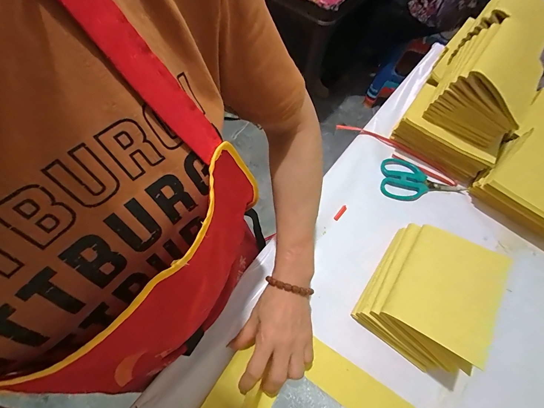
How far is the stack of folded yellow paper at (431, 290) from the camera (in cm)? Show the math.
Edge pixels: (354, 306), (486, 360)
True size ≈ 19.0 cm
Size in the image = sqrt((486 - 354)^2 + (360 - 306)^2) = 143 px
Focal length ≈ 280 px
Distance from the camera = focal length * true size / size in the image = 280 * 19.0 / 143 = 37.2 cm
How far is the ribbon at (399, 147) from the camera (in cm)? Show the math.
Edge pixels: (338, 124), (457, 185)
True size ≈ 25.9 cm
Size in the image = sqrt((457 - 338)^2 + (185 - 124)^2) = 134 px
Distance from the camera = focal length * true size / size in the image = 280 * 25.9 / 134 = 54.1 cm
